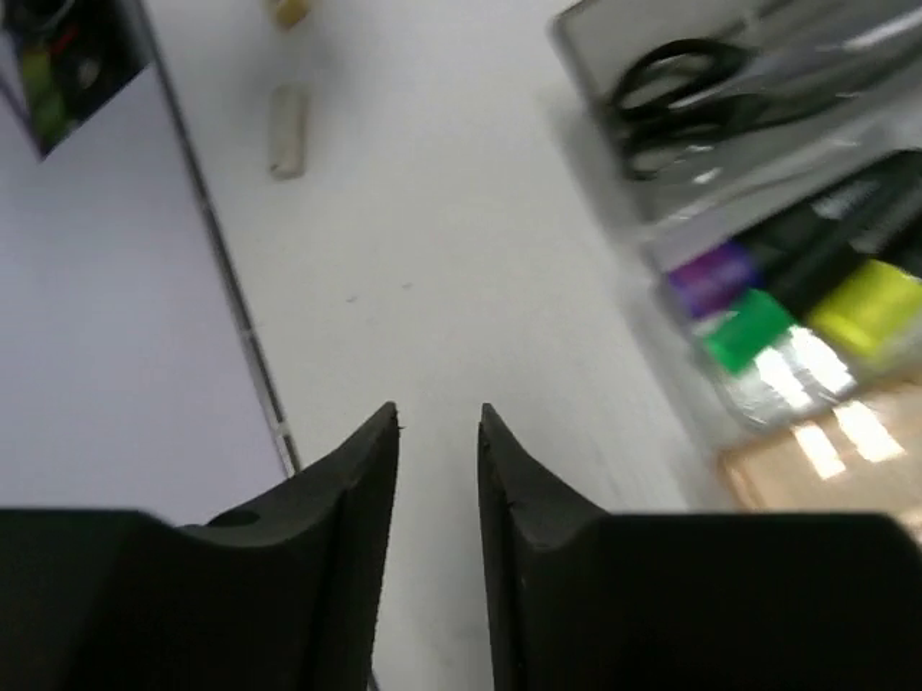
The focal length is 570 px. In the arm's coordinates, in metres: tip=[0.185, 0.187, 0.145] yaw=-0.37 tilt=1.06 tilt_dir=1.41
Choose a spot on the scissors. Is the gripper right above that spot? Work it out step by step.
Scissors: pixel (741, 89)
Spot straight below the gripper: (543, 423)
Offset right in the picture: about 0.092 m
Offset up in the picture: about 0.140 m
Picture right, in the arm's axes = (cos(yaw), sin(yaw)) = (cos(-0.37), sin(-0.37)) = (0.932, -0.362)
Picture up, in the arm's axes = (-sin(yaw), cos(yaw)) = (0.362, 0.932)
Move = offset right * picture right + offset up * picture up = 0.092 * (0.932, -0.362) + 0.140 * (0.362, 0.932) = (0.136, 0.097) m
New position = tip + move = (0.185, 0.187) + (0.136, 0.097) = (0.321, 0.284) m
Length of the move = sqrt(0.136^2 + 0.097^2) = 0.167 m
Lined up (within 0.02 m)? 0.167 >= 0.02, so no
